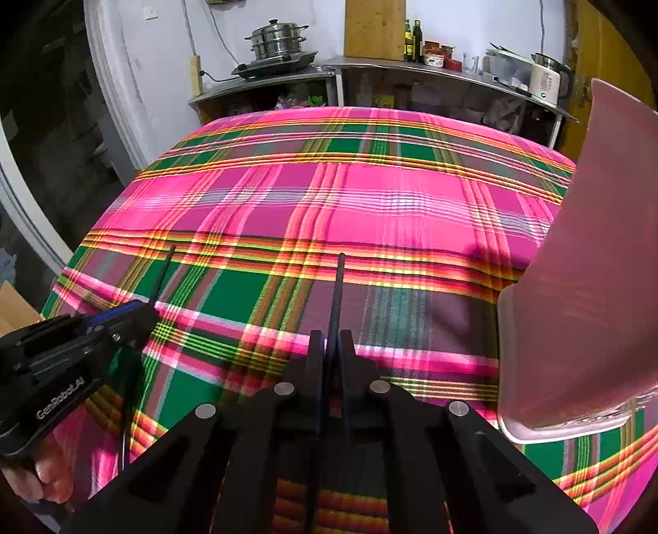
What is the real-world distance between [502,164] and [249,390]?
33.8 cm

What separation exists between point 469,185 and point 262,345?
0.219 metres

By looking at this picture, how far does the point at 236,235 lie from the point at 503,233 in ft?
0.685

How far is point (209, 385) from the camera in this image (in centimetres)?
11.9

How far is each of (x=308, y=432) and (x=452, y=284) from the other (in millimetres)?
119

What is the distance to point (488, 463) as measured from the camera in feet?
0.146

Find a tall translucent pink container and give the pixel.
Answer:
[583, 267]

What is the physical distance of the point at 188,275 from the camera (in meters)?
0.167

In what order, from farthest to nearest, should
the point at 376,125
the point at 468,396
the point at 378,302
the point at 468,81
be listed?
the point at 468,81 → the point at 376,125 → the point at 378,302 → the point at 468,396

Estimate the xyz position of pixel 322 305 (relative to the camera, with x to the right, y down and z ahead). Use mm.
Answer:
(-3, 16, 142)

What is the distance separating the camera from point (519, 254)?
0.149m

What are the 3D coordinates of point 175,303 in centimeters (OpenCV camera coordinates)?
(-10.6, 1.9, 15.2)

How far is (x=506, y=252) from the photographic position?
0.494 feet

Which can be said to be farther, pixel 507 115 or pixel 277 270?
pixel 507 115

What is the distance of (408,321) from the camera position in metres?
0.130

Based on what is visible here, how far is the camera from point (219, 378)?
0.121 m

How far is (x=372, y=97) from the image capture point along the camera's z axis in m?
1.075

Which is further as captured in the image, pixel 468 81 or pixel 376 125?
pixel 468 81
